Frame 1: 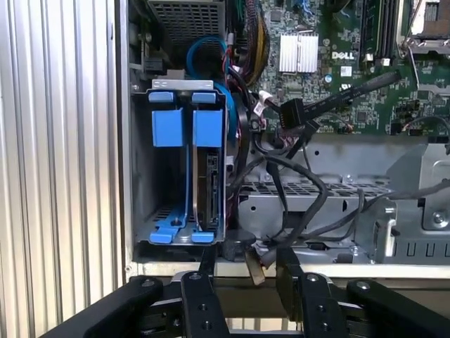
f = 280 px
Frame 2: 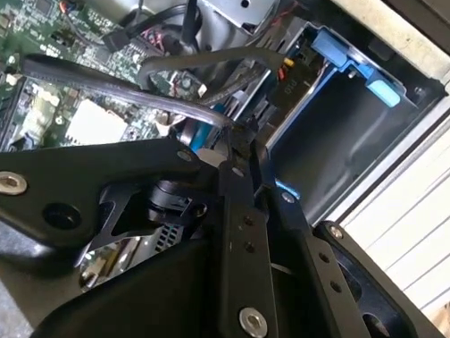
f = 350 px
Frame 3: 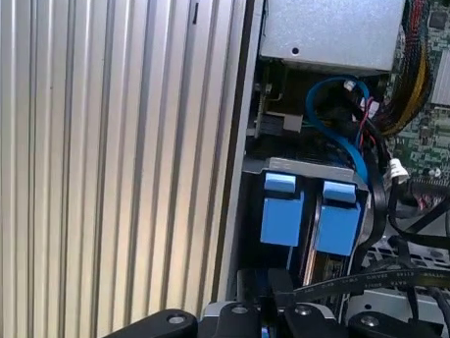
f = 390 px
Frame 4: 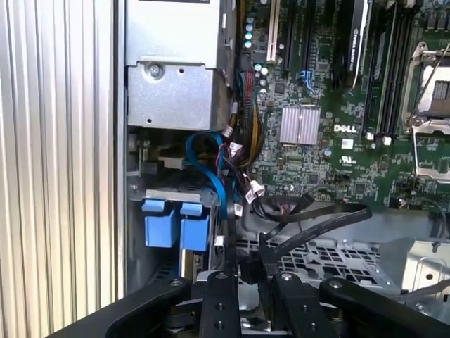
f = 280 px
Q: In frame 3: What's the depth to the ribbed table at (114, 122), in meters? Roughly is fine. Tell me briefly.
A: The depth of the ribbed table at (114, 122) is 0.38 m.
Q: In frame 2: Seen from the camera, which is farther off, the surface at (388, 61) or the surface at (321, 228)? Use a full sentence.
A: In terms of distance to the camera, between the surface at (388, 61) and the surface at (321, 228) the larger belongs to the surface at (388, 61).
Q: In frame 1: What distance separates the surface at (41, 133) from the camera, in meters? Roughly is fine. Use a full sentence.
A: The range from the camera to the surface at (41, 133) is 0.35 m.
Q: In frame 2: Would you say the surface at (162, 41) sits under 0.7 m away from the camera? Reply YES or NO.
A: YES.
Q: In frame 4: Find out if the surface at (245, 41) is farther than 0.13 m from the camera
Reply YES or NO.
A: YES.
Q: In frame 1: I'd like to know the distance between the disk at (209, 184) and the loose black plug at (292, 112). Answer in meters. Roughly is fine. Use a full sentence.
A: The estimated distance from the loose black plug at (292, 112) to the disk at (209, 184) is 0.09 m.
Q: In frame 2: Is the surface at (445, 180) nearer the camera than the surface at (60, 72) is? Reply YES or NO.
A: NO.
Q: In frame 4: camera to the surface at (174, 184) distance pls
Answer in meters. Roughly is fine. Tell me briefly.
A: The surface at (174, 184) sits 0.24 m from the camera.
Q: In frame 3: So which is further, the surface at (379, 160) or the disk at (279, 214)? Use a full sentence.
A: Of the surface at (379, 160) and the disk at (279, 214), the one farther from the camera is the surface at (379, 160).
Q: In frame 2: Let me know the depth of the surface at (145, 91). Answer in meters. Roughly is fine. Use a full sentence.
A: Measured from the camera, the surface at (145, 91) is 0.15 m away.
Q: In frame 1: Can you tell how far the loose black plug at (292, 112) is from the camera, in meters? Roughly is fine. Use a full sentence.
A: The depth of the loose black plug at (292, 112) is 0.14 m.
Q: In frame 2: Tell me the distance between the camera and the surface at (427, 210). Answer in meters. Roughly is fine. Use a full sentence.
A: The surface at (427, 210) lies at roughly 0.36 m from the camera.
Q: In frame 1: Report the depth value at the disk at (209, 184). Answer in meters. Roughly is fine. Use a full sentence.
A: The picture puts the disk at (209, 184) at a depth of 0.21 m.
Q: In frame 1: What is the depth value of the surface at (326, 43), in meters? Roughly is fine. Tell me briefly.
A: The scene depth at the surface at (326, 43) is 0.32 m.
